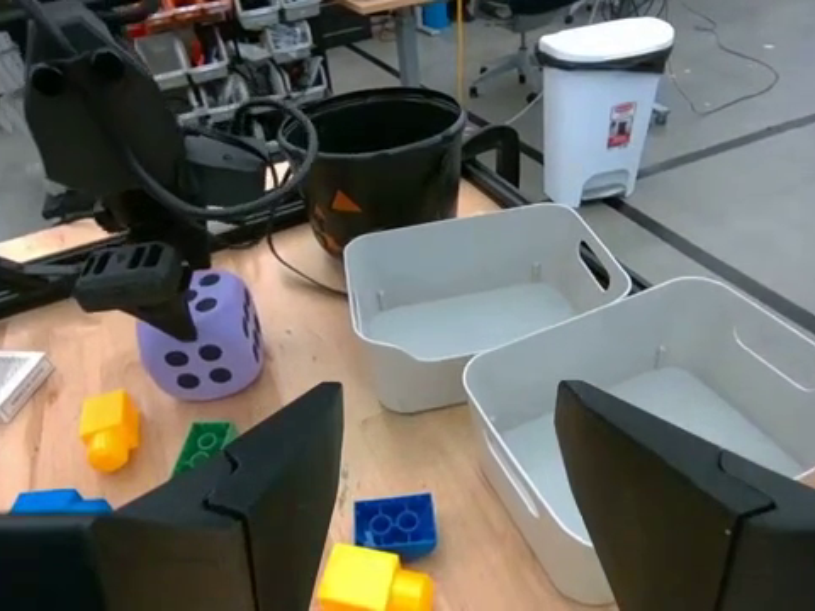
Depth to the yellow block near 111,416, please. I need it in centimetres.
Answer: Approximately 40.1 centimetres.
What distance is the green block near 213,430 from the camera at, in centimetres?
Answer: The camera is 39.5 centimetres from the green block near 213,430.
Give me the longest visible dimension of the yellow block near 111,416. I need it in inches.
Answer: around 2.3 inches
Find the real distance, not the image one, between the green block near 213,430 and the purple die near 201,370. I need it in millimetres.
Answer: Around 49 millimetres, point to point.
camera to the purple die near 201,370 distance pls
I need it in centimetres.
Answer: The depth is 41.8 centimetres.
